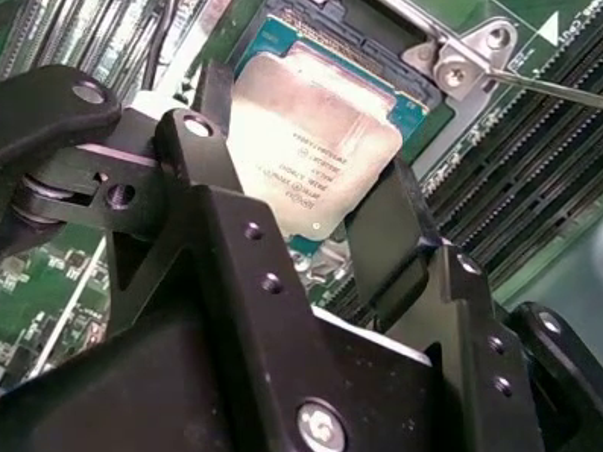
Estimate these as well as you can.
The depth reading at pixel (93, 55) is 15.0 centimetres.
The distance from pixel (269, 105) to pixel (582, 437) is 9.2 centimetres.
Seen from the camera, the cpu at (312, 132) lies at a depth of 14.8 centimetres.
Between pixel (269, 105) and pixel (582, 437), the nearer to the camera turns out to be pixel (582, 437).
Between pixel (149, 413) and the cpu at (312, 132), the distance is 9.7 centimetres.
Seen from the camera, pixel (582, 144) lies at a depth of 16.6 centimetres.
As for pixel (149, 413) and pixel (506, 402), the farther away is pixel (506, 402).
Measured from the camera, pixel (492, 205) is 17.7 centimetres away.
